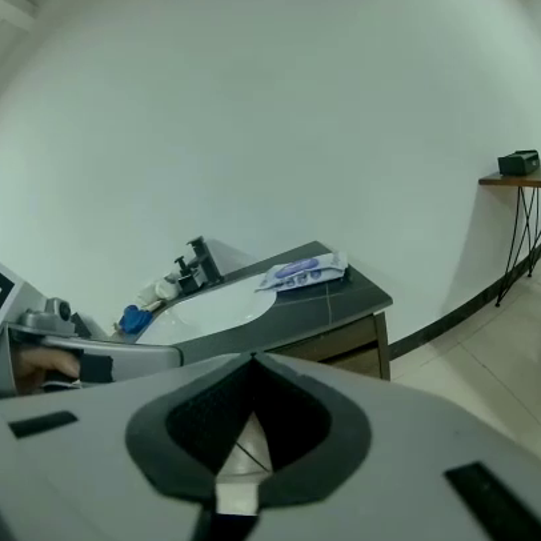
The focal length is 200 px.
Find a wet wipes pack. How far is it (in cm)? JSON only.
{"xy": [328, 267], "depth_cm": 41.6}
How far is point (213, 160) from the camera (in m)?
0.667
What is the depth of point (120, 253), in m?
0.758
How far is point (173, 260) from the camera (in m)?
0.760
